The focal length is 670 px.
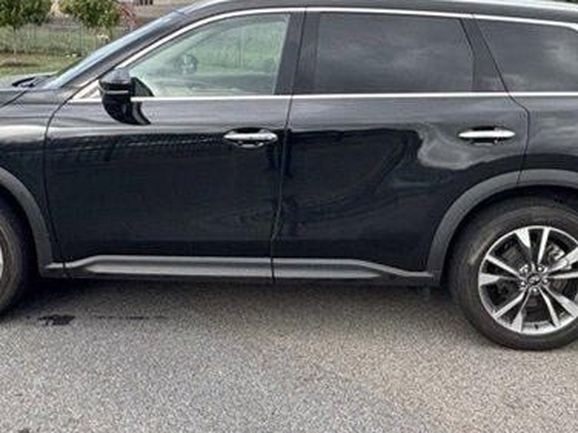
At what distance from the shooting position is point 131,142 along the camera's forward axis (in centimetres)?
329

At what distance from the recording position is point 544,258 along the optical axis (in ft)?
11.3

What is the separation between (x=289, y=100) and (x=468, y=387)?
1.59 m

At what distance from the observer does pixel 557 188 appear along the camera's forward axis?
11.2ft

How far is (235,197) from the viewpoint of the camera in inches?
132

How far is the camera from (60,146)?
3.31 metres

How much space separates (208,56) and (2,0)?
2234 centimetres

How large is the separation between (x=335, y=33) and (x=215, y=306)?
66.7 inches

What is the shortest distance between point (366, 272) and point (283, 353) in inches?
23.0

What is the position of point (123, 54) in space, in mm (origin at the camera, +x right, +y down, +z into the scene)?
(-853, -837, 3358)

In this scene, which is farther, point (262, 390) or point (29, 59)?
point (29, 59)

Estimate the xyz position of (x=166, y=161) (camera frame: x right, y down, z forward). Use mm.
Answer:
(-613, -275, 3311)

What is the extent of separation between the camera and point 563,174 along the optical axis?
3.32m

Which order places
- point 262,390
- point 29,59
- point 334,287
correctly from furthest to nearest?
point 29,59
point 334,287
point 262,390

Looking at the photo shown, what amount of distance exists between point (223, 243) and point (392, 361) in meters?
1.02

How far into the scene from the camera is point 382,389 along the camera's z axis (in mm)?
3115

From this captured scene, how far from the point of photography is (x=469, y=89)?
3.34 metres

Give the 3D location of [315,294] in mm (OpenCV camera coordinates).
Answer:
(163, 469, 4142)

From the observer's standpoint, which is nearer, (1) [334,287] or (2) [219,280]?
(2) [219,280]

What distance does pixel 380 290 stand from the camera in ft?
14.0

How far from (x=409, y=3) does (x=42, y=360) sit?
2.56 metres

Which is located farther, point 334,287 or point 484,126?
point 334,287

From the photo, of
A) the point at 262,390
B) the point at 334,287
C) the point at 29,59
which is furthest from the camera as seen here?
the point at 29,59
